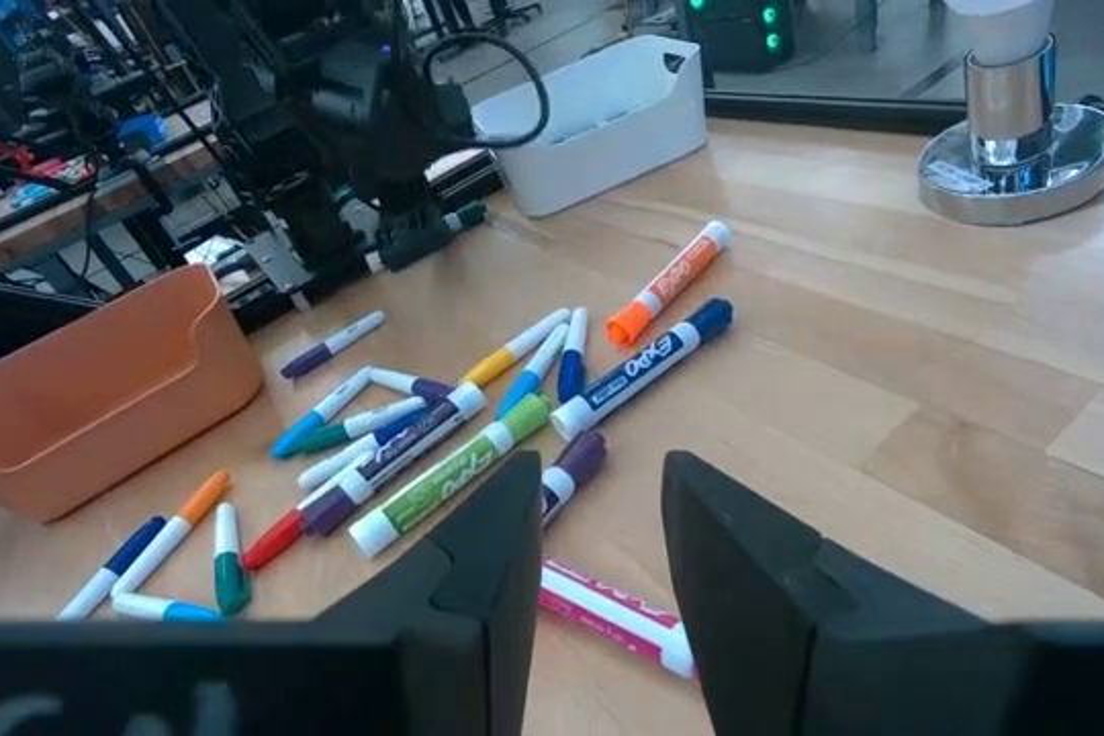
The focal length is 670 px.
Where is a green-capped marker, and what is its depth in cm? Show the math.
Location: (452, 473)
Opposite edges: (356, 545), (547, 404)
Apparent span = √((547 − 356)² + (545 − 404)²) = 237 px
True span ≈ 11.9 cm
Distance = focal length × true span / apparent span = 670 × 11.9 / 237 = 33.6 cm
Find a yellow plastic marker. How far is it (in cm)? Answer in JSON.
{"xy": [520, 346], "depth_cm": 42.0}
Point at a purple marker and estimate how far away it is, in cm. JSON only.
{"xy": [579, 461], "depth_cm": 31.4}
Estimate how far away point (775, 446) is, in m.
0.301
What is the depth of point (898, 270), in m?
0.372
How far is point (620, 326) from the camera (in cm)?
39.7
